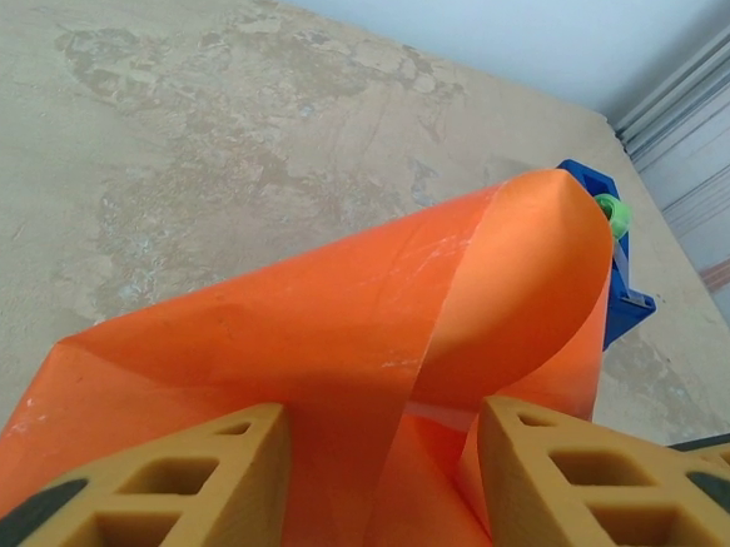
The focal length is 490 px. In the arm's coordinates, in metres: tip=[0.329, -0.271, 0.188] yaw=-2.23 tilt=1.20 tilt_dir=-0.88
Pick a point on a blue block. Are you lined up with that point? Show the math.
Blue block: at (630, 306)
Going straight down, the gripper lands at: (381, 421)
Error right in the picture ≈ 0.262 m
Error up in the picture ≈ 0.158 m
Picture right, in the arm's axes = (cos(yaw), sin(yaw)) = (cos(-2.23), sin(-2.23)) = (-0.612, -0.790)
Picture up, in the arm's axes = (-sin(yaw), cos(yaw)) = (0.790, -0.612)
Move = error right * picture right + error up * picture up = 0.262 * (-0.612, -0.790) + 0.158 * (0.790, -0.612) = (-0.036, -0.304) m
New position = tip + move = (0.329, -0.271) + (-0.036, -0.304) = (0.293, -0.575) m
Length of the move = sqrt((-0.036)^2 + (-0.304)^2) = 0.306 m
Lined up (within 0.02 m)? 0.306 >= 0.02, so no
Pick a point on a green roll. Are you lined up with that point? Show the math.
Green roll: at (620, 214)
Going straight down, the gripper lands at: (381, 421)
Error right in the picture ≈ 0.269 m
Error up in the picture ≈ 0.239 m
Picture right, in the arm's axes = (cos(yaw), sin(yaw)) = (cos(-2.23), sin(-2.23)) = (-0.612, -0.790)
Picture up, in the arm's axes = (-sin(yaw), cos(yaw)) = (0.790, -0.612)
Move = error right * picture right + error up * picture up = 0.269 * (-0.612, -0.790) + 0.239 * (0.790, -0.612) = (0.024, -0.359) m
New position = tip + move = (0.329, -0.271) + (0.024, -0.359) = (0.353, -0.630) m
Length of the move = sqrt(0.024^2 + (-0.359)^2) = 0.360 m
Lined up (within 0.02 m)? 0.360 >= 0.02, so no
